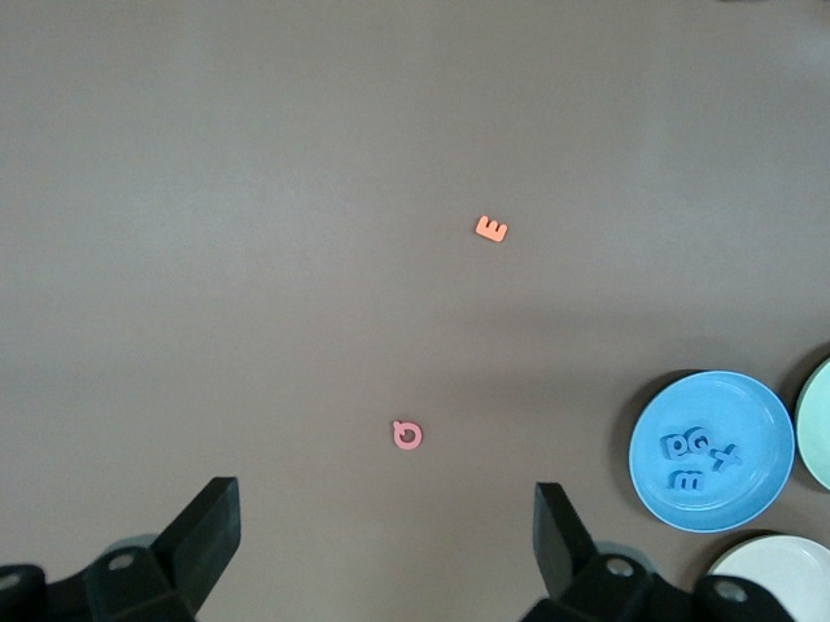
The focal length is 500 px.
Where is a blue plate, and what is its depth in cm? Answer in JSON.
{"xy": [759, 428], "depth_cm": 60.0}
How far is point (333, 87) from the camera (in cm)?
55.4
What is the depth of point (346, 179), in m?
0.565
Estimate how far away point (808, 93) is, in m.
0.571
